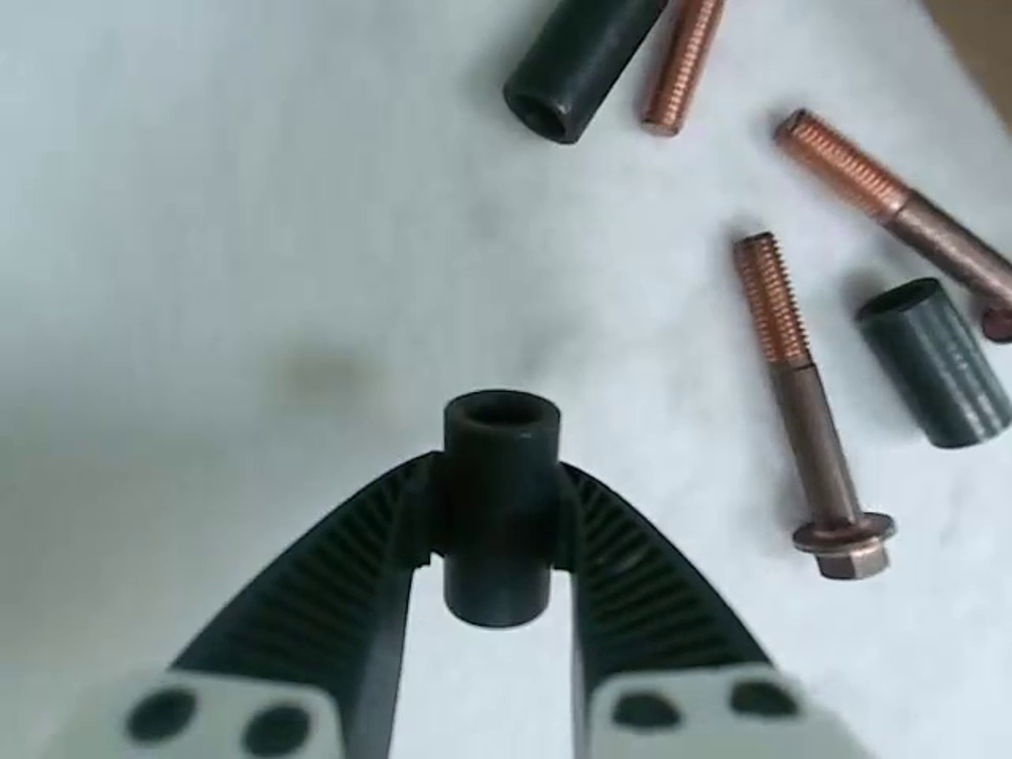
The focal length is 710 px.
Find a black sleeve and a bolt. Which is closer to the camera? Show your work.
Black sleeve: pixel (502, 522), depth ≈ 12.0 cm
Bolt: pixel (802, 396), depth ≈ 15.4 cm
Compare the depths: 12.0 < 15.4
Closer to the camera: black sleeve
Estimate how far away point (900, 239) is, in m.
0.159
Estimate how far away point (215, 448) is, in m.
0.143
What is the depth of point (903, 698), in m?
0.169
